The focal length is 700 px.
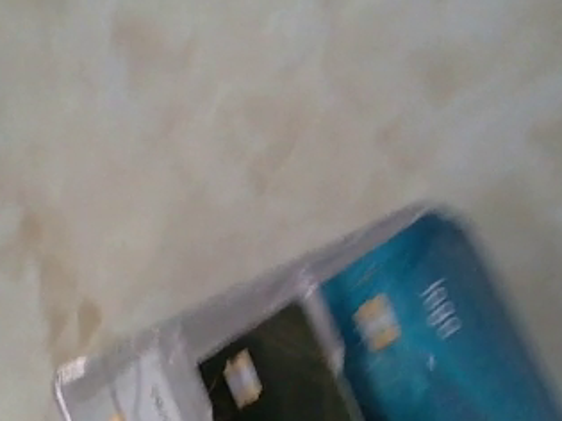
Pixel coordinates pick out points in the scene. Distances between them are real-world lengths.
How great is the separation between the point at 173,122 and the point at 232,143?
0.02 metres

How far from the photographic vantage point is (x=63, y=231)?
22.8 cm

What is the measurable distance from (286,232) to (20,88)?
0.347 feet

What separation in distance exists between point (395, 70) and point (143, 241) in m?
0.10

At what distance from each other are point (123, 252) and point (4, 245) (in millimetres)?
40

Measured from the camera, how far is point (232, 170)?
0.770 feet

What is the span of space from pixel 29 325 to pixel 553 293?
165 mm

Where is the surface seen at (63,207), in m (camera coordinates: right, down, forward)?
(-0.071, -0.001, 0.231)

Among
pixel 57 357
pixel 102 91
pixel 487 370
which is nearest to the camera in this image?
pixel 487 370

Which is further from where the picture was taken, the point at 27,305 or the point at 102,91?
the point at 102,91

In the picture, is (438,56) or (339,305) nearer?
(339,305)

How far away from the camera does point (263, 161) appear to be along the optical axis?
0.24m

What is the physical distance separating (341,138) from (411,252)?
0.09 meters

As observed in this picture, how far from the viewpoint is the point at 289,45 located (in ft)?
0.82

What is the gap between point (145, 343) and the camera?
16.8cm

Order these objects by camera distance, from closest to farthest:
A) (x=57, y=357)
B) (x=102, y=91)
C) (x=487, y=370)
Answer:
1. (x=487, y=370)
2. (x=57, y=357)
3. (x=102, y=91)

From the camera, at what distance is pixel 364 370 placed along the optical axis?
0.531 ft

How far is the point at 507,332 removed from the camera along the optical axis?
0.15m

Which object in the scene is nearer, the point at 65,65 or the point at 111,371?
the point at 111,371

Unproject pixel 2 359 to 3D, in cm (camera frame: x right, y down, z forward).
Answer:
(-8.7, 4.6, 21.4)

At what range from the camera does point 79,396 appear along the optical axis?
0.19m

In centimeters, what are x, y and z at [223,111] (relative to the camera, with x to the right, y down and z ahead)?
(-1.9, -3.3, 24.2)

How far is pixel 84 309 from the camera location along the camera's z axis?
0.22 meters
